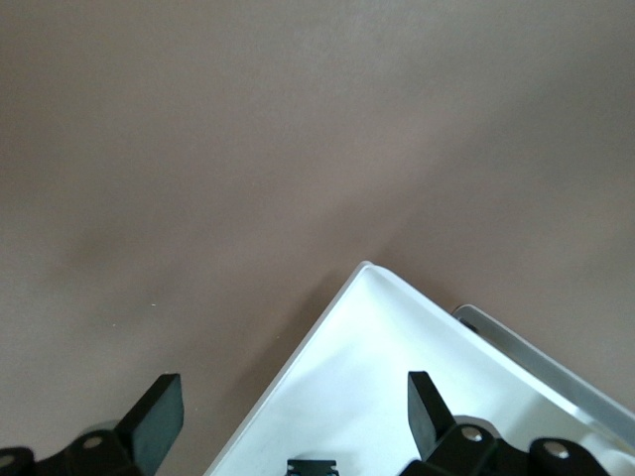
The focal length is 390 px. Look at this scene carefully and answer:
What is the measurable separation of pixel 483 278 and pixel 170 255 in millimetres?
260

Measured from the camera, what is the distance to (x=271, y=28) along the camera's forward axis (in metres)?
0.275

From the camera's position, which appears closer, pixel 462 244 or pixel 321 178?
pixel 321 178

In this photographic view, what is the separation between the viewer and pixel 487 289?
1.086 ft

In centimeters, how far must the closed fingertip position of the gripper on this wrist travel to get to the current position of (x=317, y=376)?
7.9

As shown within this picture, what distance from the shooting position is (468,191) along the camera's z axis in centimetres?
31.2

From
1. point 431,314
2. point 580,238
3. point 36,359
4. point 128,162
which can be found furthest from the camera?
point 580,238

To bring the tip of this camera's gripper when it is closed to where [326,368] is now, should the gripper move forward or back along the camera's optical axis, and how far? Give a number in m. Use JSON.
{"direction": "forward", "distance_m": 0.074}

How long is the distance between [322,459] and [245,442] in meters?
0.052

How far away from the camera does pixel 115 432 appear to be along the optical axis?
0.110 m

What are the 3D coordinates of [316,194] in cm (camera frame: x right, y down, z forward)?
(-0.3, -3.5, 30.1)

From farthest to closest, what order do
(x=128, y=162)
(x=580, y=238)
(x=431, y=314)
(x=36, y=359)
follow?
(x=580, y=238)
(x=36, y=359)
(x=128, y=162)
(x=431, y=314)

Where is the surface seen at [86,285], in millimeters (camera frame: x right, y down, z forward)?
(-183, 36, 300)

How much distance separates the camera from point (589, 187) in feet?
1.055

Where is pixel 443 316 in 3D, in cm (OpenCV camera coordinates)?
(6.8, 4.3, 21.2)

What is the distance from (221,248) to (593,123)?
0.318 meters

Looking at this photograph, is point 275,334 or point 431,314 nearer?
point 431,314

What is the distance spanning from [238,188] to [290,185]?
0.040 m

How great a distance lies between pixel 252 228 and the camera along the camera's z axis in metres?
0.302

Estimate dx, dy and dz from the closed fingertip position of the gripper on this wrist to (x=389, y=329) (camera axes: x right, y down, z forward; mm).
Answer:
(54, -4, 74)

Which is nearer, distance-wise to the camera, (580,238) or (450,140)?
(450,140)

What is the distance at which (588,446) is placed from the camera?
0.776 feet

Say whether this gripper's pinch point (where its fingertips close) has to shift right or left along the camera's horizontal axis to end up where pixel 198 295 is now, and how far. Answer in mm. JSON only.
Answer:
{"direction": "left", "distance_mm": 87}

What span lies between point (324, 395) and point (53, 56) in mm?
297

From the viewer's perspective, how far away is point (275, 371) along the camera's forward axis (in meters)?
0.328

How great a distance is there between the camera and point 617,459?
0.766 ft

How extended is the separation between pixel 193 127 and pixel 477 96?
0.219 meters
